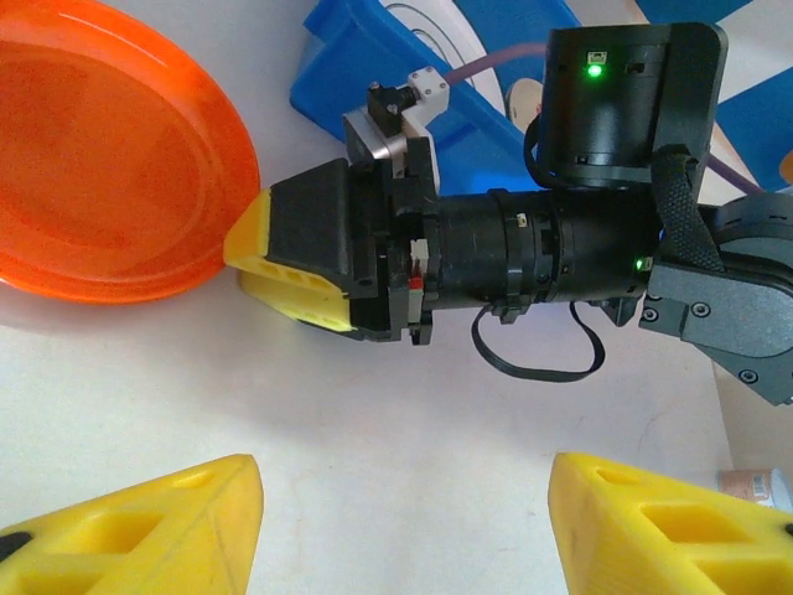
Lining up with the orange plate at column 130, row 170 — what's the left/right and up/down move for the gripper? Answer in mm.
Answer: 130 millimeters left; 26 millimeters up
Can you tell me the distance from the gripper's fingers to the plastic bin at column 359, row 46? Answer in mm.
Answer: 243 millimeters
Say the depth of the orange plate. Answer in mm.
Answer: 230 millimeters
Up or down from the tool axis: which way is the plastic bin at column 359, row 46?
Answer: up
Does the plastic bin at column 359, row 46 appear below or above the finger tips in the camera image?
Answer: above
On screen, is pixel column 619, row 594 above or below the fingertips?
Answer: below
